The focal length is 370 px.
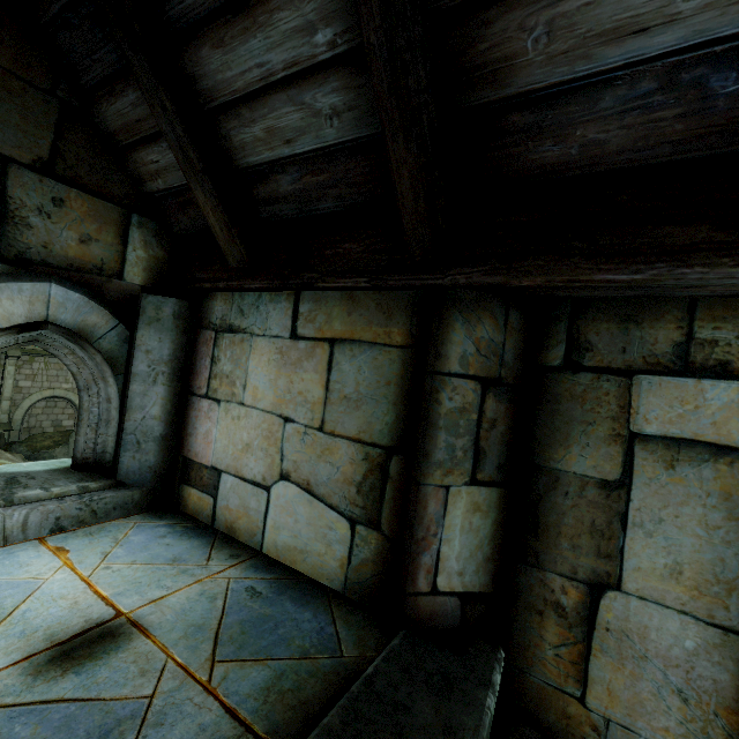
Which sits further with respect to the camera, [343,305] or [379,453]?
[343,305]

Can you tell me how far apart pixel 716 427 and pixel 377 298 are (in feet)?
4.64

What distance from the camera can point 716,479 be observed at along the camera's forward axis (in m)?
1.31

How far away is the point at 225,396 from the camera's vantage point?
2326 millimetres

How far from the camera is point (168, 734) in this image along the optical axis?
3.35ft

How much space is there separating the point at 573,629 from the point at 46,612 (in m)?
2.06

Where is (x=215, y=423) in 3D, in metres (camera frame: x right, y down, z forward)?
(-0.98, 0.34, 2.36)

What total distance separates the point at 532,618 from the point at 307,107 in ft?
7.78

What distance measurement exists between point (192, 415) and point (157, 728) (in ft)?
5.64

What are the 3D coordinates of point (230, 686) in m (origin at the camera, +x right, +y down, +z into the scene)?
(-0.45, 1.03, 1.20)

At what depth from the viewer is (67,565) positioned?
1.72 m

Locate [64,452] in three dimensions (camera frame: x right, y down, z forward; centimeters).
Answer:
(-1829, 494, 2212)

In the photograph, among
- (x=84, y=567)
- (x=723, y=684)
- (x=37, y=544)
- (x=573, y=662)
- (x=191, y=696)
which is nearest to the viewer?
(x=191, y=696)

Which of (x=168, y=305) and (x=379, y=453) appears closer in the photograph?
(x=379, y=453)

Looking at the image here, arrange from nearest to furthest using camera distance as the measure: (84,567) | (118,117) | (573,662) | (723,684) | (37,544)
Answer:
(723,684)
(573,662)
(84,567)
(37,544)
(118,117)

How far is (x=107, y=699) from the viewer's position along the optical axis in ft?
3.61

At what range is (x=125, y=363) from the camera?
2.45 metres

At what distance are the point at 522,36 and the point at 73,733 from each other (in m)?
2.36

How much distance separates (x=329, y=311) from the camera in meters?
1.95

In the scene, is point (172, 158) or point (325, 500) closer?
point (325, 500)

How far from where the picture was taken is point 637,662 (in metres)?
1.39

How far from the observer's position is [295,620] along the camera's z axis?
5.07 feet

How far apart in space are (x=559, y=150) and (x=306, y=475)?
69.8 inches
